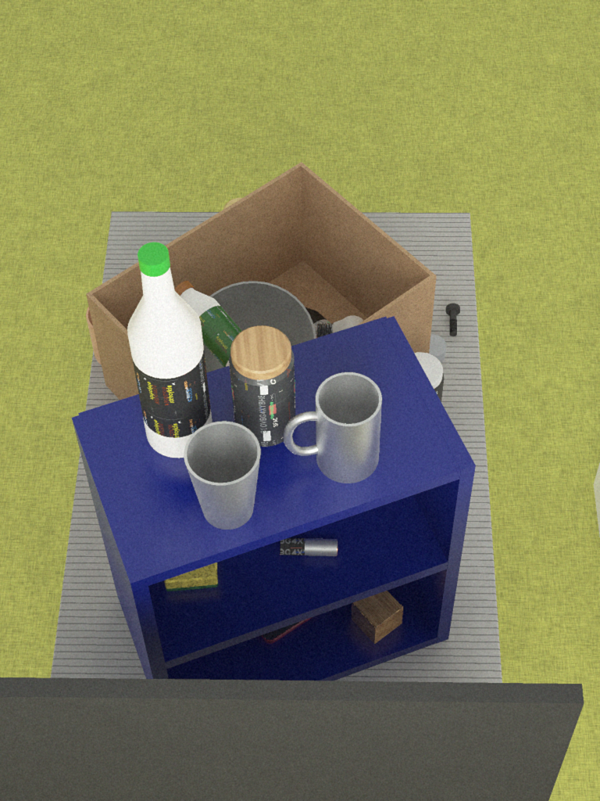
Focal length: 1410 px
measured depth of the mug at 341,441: 1.50 m
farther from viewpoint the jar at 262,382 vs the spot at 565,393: The spot at 565,393
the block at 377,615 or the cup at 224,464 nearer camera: The cup
